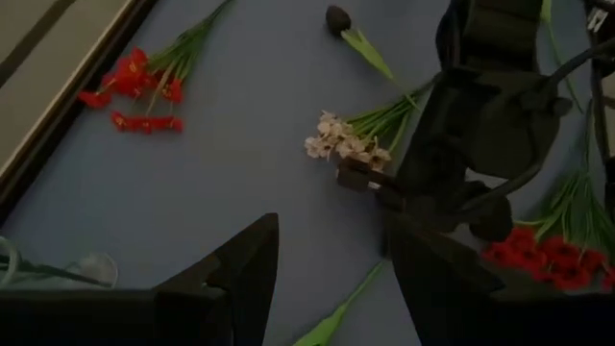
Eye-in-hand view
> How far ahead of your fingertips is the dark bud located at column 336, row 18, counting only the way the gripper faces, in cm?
43.0 cm.
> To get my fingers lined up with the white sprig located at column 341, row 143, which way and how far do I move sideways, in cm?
Right: 2.8 cm.
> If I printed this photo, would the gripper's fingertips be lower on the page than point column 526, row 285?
No.
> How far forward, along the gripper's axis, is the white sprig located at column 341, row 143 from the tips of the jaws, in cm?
27.3 cm.
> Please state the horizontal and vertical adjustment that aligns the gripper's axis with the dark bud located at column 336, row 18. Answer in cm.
Right: 3.0 cm, up: 12.0 cm.
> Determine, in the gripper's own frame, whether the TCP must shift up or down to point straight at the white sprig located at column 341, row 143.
Down.
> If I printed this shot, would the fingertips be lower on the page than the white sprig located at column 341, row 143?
Yes.
